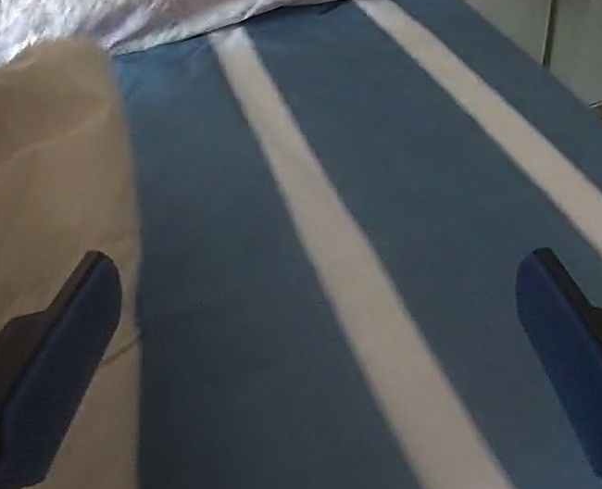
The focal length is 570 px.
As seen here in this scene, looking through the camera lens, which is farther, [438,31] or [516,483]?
[438,31]

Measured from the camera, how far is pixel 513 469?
19.7cm

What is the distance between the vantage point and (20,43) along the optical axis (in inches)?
15.27

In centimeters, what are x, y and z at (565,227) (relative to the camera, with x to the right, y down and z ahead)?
(13.5, -0.4, 27.0)

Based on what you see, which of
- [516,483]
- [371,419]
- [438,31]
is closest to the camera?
[516,483]

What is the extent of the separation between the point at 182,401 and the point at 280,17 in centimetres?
33.7

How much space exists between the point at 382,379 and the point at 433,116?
0.180 metres

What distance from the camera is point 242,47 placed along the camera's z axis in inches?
16.46

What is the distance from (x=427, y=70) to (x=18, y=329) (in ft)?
1.126

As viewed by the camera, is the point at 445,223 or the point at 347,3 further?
the point at 347,3

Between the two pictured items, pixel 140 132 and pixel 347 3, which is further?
pixel 347 3

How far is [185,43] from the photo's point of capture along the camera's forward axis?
0.431 m

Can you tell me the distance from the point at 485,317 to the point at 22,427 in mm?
208

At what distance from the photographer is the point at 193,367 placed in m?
0.243

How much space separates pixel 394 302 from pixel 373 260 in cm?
2.7

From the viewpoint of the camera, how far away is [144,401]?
23.2 cm

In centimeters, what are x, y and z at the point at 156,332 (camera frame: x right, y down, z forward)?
(-6.6, 4.3, 25.5)

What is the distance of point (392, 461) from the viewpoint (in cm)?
20.7

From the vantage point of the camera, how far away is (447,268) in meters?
0.263

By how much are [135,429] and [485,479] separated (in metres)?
0.138

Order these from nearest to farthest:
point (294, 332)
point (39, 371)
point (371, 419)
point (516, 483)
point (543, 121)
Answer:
point (39, 371) < point (516, 483) < point (371, 419) < point (294, 332) < point (543, 121)

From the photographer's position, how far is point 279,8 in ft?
1.497

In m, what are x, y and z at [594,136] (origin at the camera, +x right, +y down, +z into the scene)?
(0.181, -0.059, 0.312)
